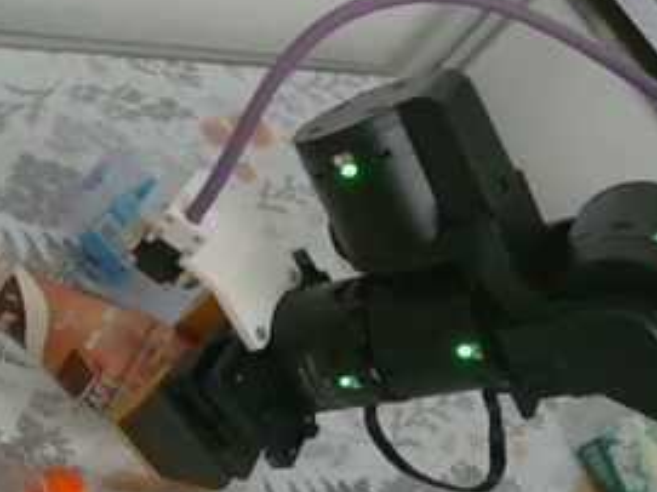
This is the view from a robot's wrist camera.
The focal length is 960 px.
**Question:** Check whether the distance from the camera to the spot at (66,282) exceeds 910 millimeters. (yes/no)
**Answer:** no

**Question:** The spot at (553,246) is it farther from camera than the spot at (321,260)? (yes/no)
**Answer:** no

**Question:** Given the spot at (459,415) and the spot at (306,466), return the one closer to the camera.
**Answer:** the spot at (306,466)

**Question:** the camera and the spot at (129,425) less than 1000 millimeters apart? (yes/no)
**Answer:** yes

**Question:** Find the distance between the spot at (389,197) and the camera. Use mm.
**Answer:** 345 millimeters

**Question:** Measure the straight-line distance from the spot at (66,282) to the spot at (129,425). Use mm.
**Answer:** 170 millimeters

